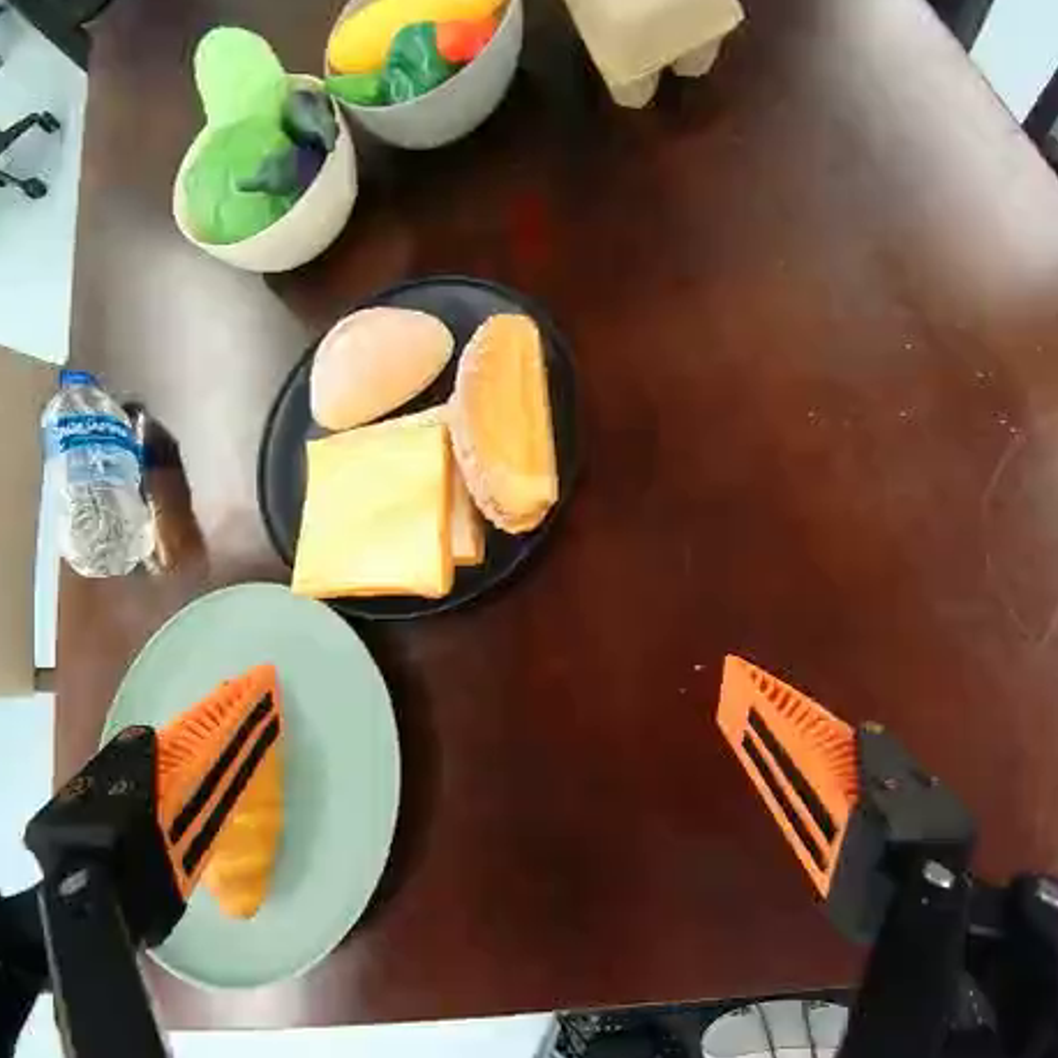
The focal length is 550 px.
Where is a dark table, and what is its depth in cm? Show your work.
Position in the image: (710, 426)
Opposite edges: (636, 114), (636, 1001)
Size in the image = 1001 - 114 = 887 px
True size ~ 57.1 cm
Depth = focal length * true size / size in the image = 550 * 57.1 / 887 = 35.4 cm
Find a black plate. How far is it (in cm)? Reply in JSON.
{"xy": [285, 465], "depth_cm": 42.8}
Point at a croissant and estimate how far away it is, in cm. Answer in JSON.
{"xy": [250, 851], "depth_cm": 34.2}
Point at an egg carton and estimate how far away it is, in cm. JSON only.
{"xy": [650, 15], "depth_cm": 35.3}
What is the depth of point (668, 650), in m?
0.32
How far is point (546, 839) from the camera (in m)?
0.31
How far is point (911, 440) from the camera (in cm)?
29.9
